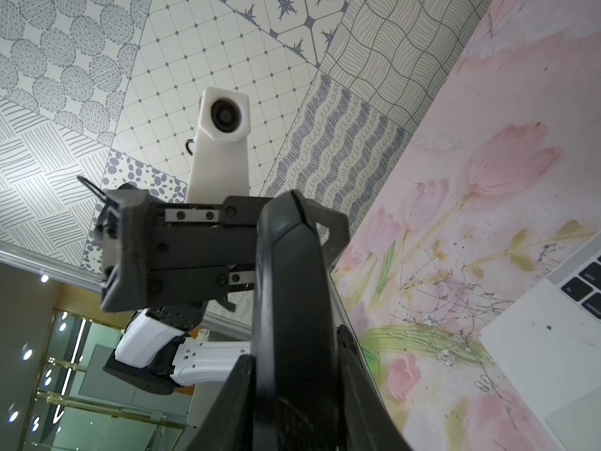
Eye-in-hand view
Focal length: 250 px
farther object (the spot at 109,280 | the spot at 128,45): the spot at 128,45
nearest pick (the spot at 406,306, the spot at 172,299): the spot at 172,299
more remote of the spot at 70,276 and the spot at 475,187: the spot at 70,276
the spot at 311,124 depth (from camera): 58.5 cm
